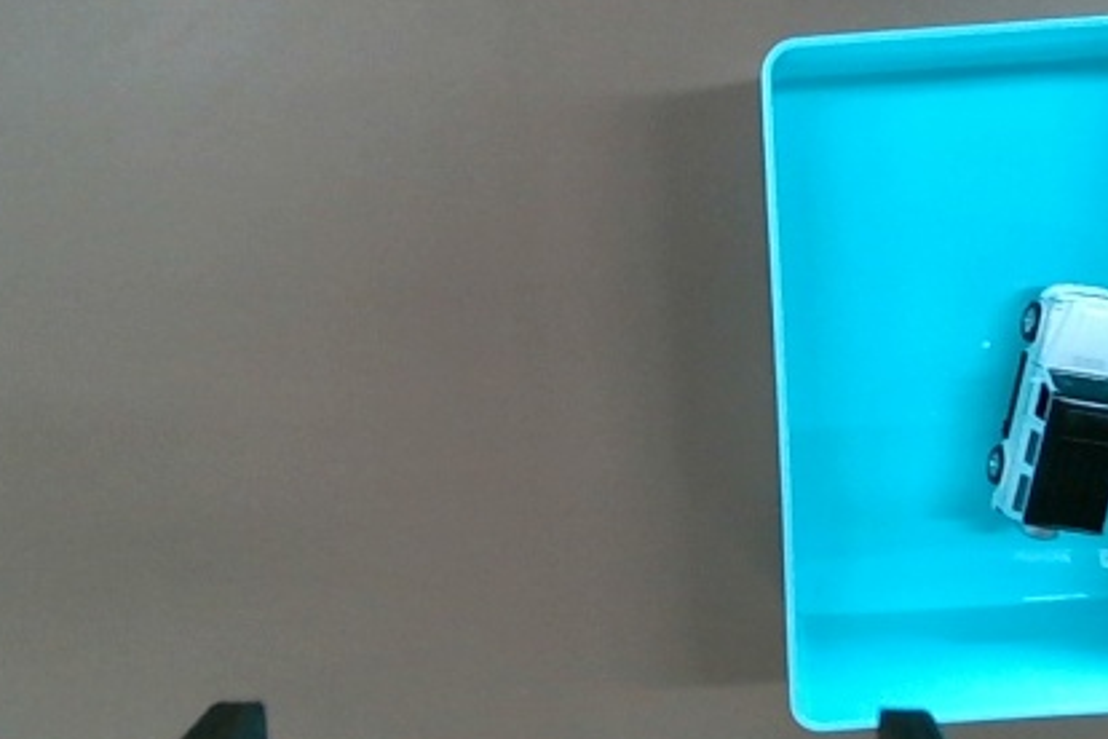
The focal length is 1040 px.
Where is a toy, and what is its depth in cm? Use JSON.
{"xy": [1053, 469], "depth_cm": 52.5}
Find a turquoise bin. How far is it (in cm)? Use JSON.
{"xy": [962, 170], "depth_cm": 54.2}
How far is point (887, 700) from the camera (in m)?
0.506
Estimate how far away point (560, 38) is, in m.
0.532
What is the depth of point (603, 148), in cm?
54.3
